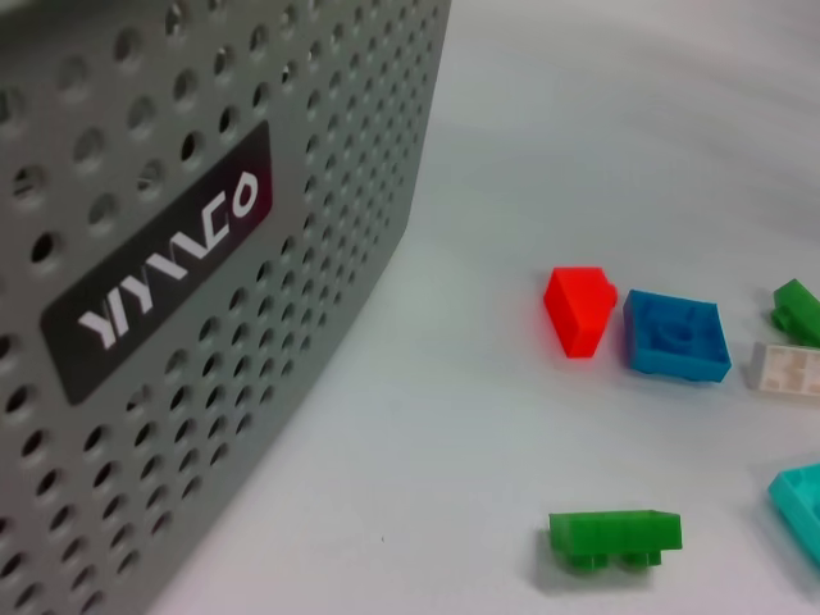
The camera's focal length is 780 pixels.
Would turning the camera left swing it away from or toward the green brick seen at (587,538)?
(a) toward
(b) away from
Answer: (b)
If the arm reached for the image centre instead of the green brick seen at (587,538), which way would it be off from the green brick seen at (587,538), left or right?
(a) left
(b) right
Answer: (a)
